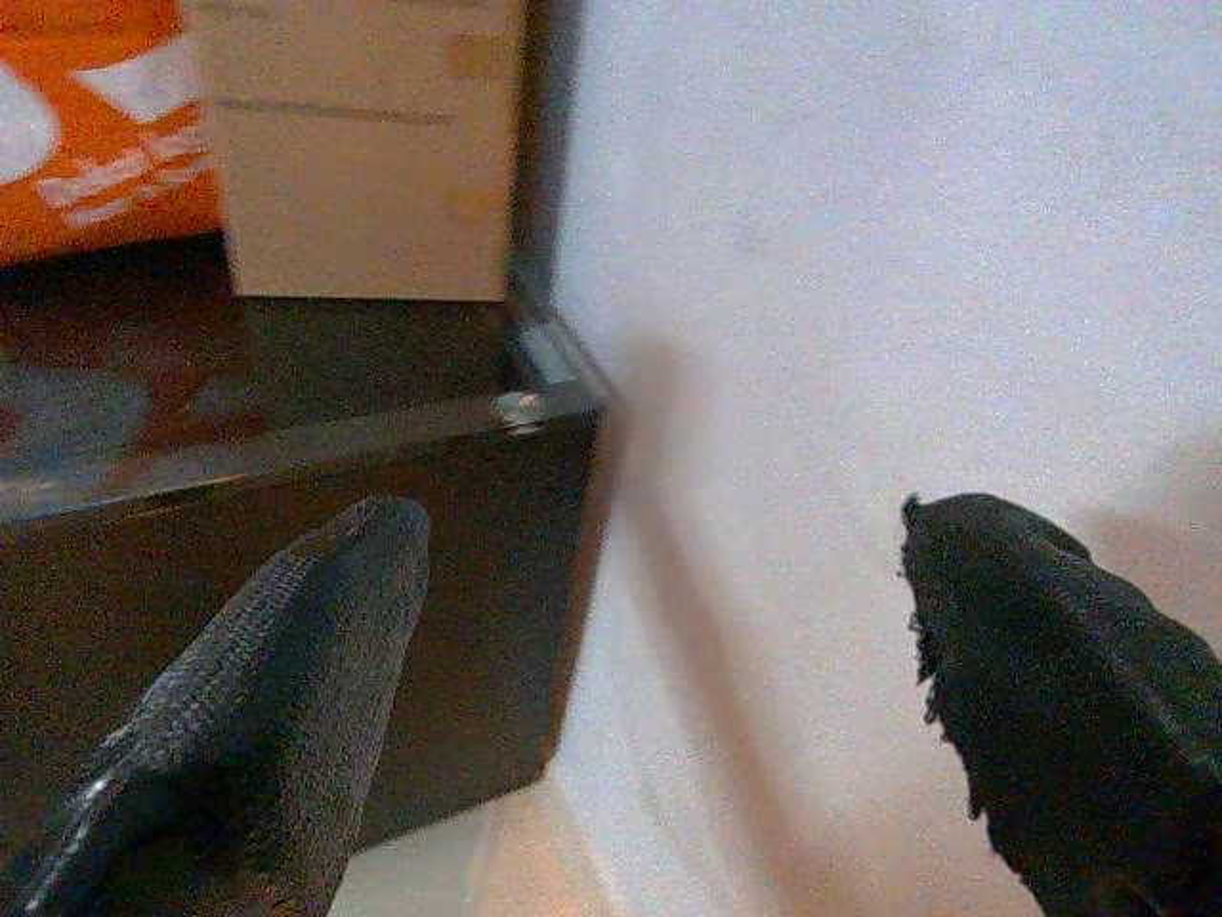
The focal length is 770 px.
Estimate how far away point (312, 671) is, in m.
0.066
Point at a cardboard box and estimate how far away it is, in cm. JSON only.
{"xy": [363, 115], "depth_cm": 42.0}
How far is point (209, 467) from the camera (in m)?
0.374
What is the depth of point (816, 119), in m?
0.292
